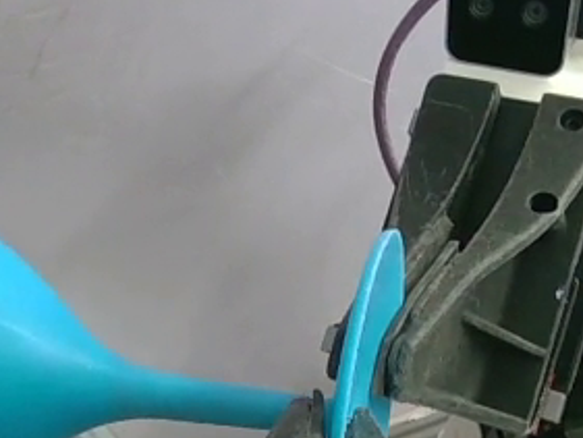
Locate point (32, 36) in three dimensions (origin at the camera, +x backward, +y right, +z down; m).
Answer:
(-0.613, -0.185, -0.129)

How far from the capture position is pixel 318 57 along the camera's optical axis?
598 mm

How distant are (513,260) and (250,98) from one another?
413 mm

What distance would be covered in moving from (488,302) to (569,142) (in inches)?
2.10

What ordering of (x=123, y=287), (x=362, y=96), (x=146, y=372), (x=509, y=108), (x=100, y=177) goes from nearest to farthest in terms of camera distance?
(x=146, y=372)
(x=509, y=108)
(x=362, y=96)
(x=100, y=177)
(x=123, y=287)

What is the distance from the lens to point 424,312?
0.589ft

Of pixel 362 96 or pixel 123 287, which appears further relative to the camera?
pixel 123 287

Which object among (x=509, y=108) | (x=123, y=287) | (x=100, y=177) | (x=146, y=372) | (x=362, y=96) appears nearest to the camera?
(x=146, y=372)

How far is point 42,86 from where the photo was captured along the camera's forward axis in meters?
0.630

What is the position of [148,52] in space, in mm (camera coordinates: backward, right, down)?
(-609, -102, -117)

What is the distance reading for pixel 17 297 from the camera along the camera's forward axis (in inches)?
6.27

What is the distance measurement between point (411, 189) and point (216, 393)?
97mm

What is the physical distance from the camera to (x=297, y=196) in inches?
25.90

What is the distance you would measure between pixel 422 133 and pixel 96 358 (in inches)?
4.99

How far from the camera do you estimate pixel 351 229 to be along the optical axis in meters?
0.670

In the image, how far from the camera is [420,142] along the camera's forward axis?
24.4 centimetres

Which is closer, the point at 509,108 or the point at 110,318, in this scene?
the point at 509,108

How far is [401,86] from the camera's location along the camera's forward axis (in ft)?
1.974

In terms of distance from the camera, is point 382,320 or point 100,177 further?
point 100,177

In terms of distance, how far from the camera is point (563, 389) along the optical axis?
238mm

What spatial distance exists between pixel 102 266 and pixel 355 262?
217 millimetres

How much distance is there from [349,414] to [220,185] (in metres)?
0.531

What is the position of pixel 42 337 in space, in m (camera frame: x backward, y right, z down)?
(-0.156, -0.047, 0.023)
